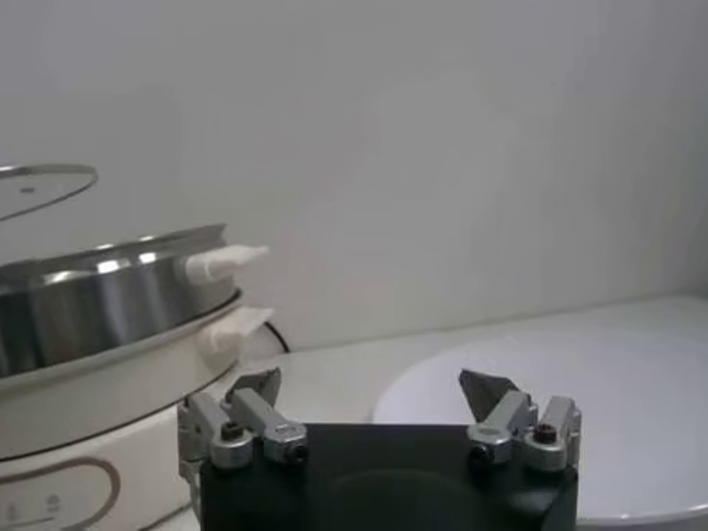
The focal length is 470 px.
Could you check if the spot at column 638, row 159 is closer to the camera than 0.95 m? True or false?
True.
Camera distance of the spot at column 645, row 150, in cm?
~64.2 cm.
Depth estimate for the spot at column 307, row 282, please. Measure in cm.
~68.8 cm.
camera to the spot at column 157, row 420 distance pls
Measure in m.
~0.362 m.
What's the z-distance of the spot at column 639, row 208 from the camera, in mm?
~662 mm.
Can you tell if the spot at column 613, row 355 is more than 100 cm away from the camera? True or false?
False.
